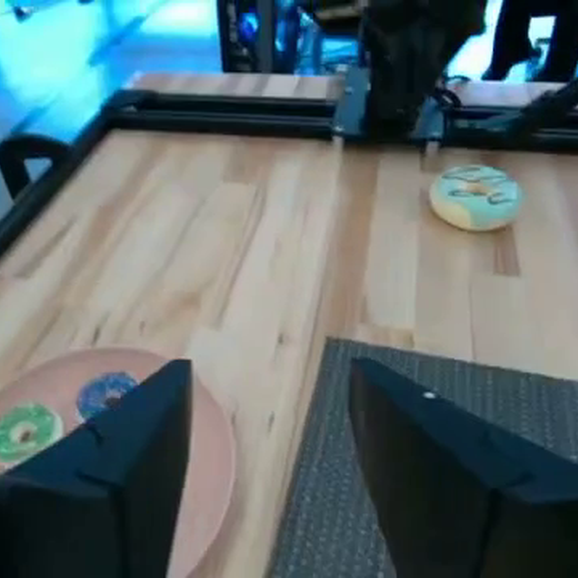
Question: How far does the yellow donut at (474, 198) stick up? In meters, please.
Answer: 0.028 m

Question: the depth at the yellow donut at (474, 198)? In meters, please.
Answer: 0.487 m

